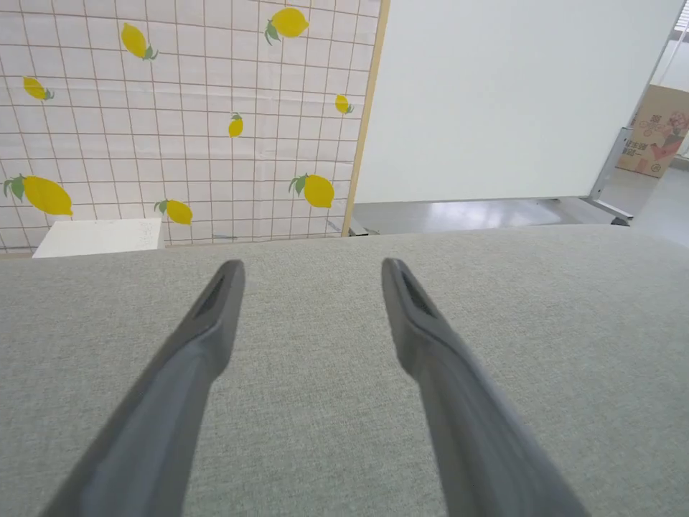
How much distance separates the camera from the surface at <189, 83>, in centimetres? Tell me briefly.
Answer:
64.1 cm.
Who is nearer to the camera, the surface at <256, 75> or the surface at <438, 370>? Tell me briefly.
Answer:
Going with the surface at <438, 370>.
What depth does the camera see the surface at <252, 174> at, in centimetres? Answer in a sentence.
Answer:
The depth is 79.2 cm.
